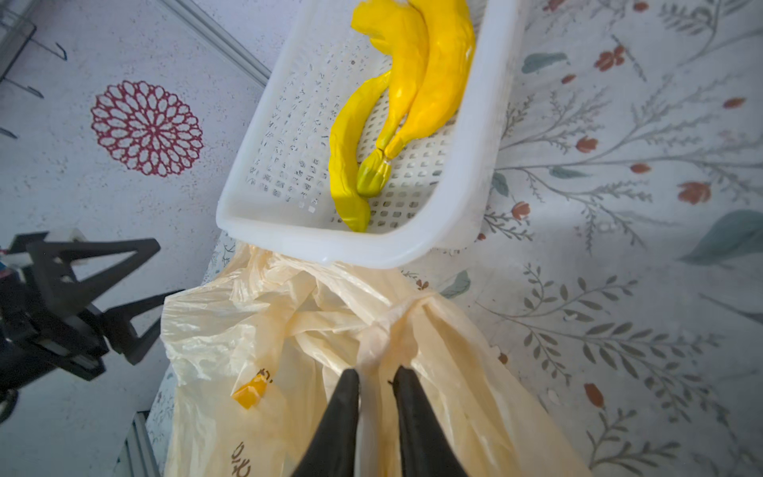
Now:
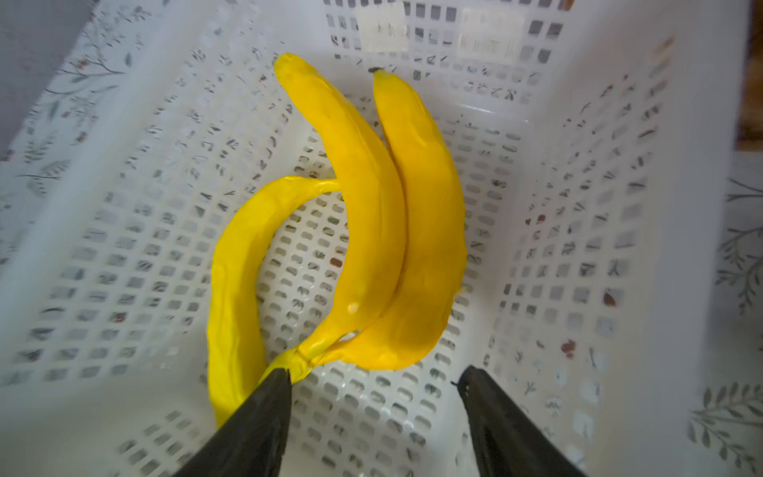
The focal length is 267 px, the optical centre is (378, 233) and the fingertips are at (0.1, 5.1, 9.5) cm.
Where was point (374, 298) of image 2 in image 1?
[409, 73]
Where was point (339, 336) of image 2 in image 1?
[397, 122]
